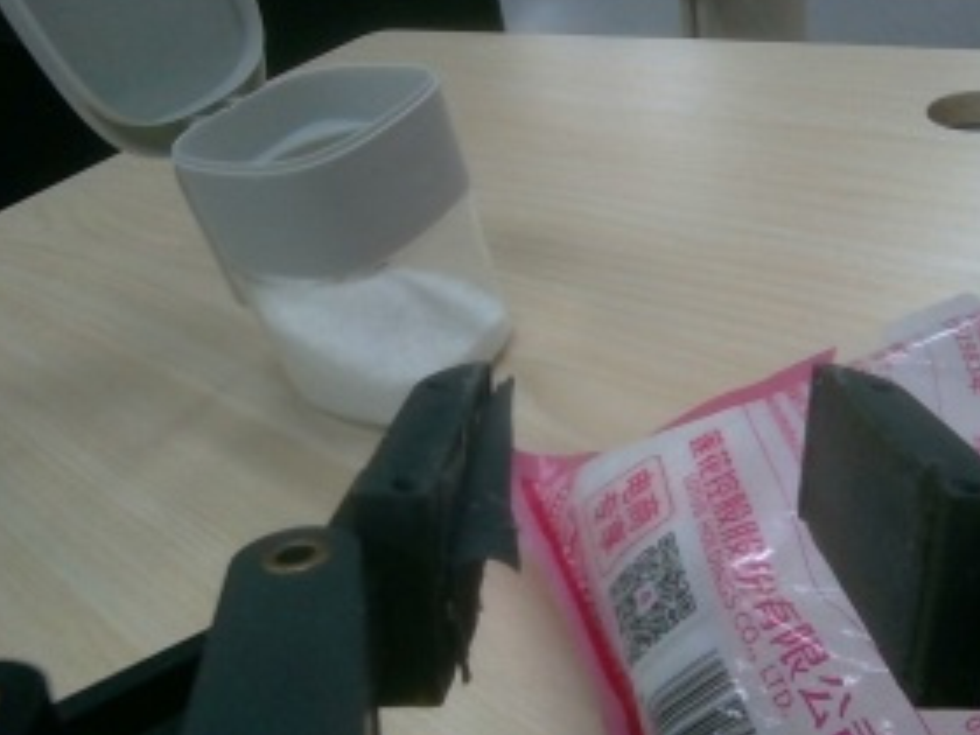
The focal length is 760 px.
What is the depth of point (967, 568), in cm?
7.0
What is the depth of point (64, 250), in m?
0.450
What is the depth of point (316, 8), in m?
1.086
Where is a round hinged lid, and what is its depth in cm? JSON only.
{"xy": [134, 19], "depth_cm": 23.4}
